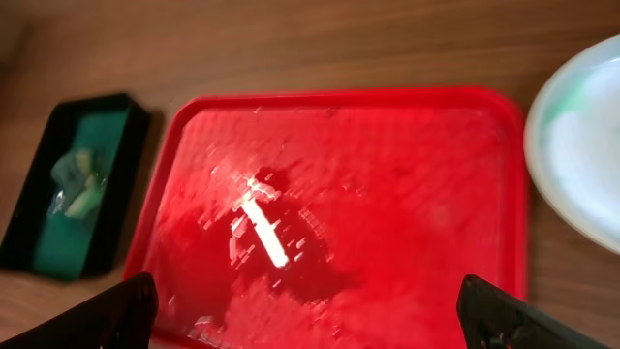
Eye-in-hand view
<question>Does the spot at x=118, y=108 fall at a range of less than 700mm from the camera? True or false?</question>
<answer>true</answer>
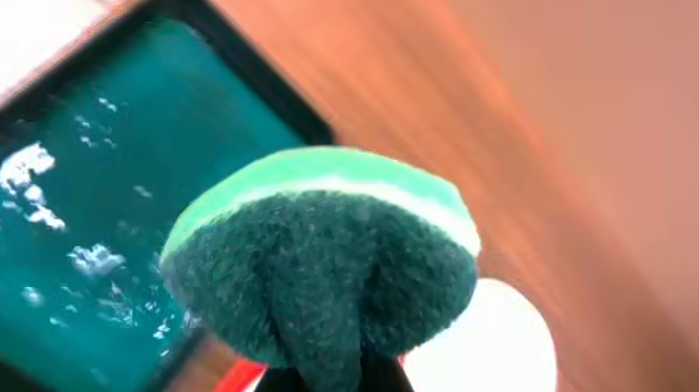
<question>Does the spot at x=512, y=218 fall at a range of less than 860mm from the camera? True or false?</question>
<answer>true</answer>
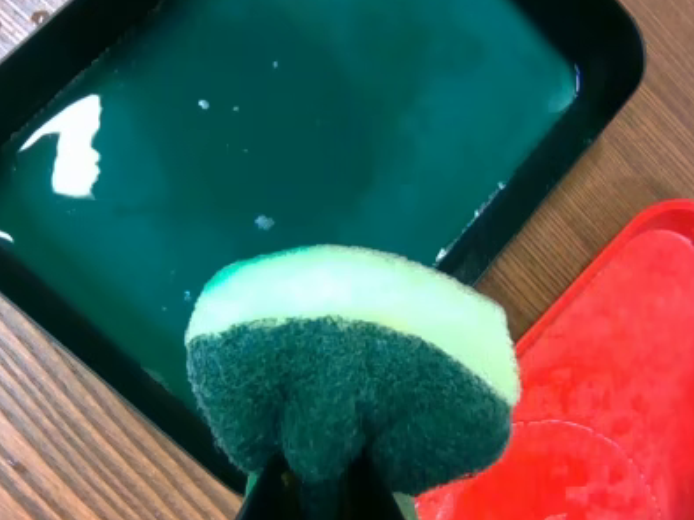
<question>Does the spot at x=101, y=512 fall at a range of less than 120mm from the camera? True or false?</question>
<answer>false</answer>
